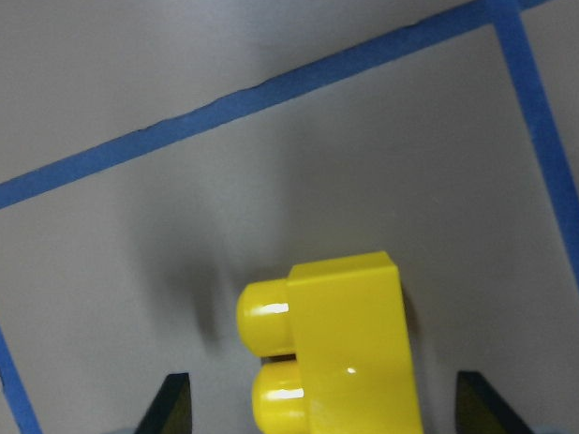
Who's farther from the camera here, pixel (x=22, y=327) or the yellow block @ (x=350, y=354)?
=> pixel (x=22, y=327)
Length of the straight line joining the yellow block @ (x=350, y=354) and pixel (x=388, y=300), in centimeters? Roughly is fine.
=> ~2 centimeters
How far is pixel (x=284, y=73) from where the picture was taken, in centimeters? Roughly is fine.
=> ~16 centimeters
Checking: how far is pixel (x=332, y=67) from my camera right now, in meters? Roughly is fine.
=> ~0.15 meters
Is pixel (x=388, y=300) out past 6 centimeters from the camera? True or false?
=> true
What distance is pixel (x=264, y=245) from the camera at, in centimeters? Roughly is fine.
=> ~16 centimeters
